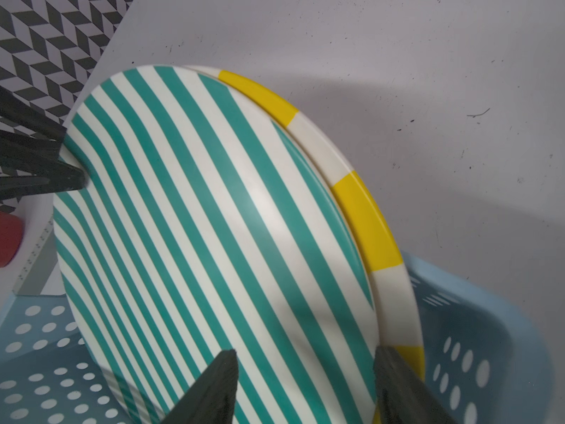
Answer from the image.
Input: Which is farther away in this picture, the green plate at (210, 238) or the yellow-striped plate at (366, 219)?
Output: the green plate
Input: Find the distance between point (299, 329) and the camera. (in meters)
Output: roughly 0.106 meters
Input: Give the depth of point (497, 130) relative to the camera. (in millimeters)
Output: roughly 163 millimeters
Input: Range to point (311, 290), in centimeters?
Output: roughly 10.0 centimeters
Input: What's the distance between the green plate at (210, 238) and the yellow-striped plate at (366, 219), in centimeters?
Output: roughly 7.5 centimeters
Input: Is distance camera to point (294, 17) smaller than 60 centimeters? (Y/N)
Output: Y
